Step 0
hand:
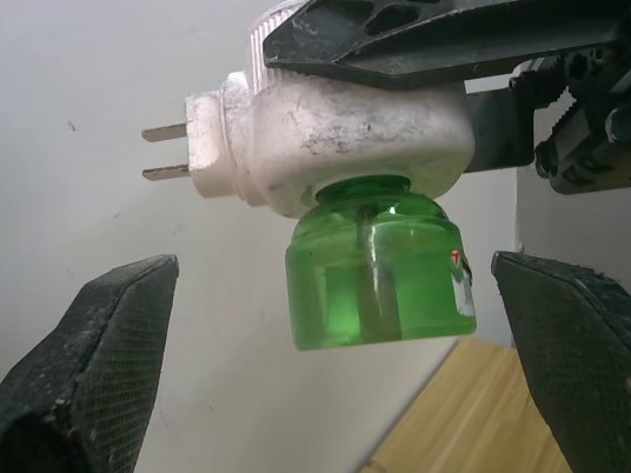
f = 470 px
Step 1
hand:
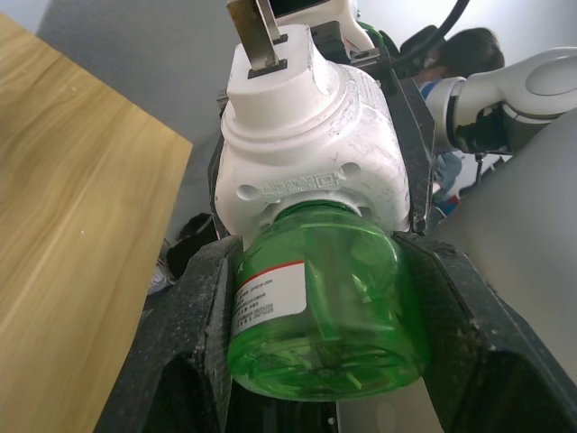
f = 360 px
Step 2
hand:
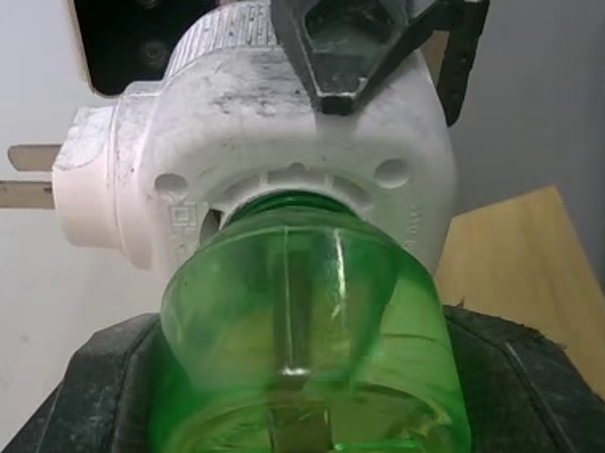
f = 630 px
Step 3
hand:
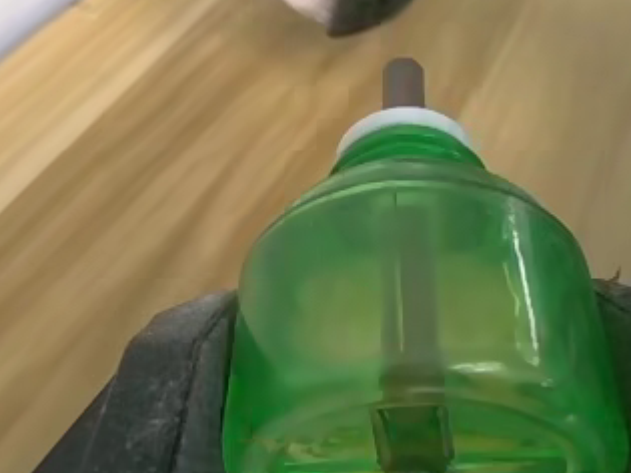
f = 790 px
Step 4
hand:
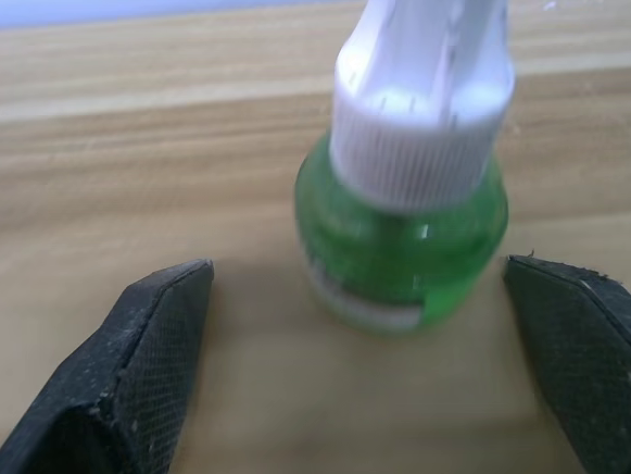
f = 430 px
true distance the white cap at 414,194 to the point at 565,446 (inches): 2.4
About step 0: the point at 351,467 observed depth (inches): 15.7
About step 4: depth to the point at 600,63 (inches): 5.9
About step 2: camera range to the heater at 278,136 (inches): 3.8
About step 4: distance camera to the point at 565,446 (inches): 3.3
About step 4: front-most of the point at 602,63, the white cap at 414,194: white cap at 414,194
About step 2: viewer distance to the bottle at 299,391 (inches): 2.9
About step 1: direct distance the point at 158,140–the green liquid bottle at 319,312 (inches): 18.5
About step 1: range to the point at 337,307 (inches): 2.7
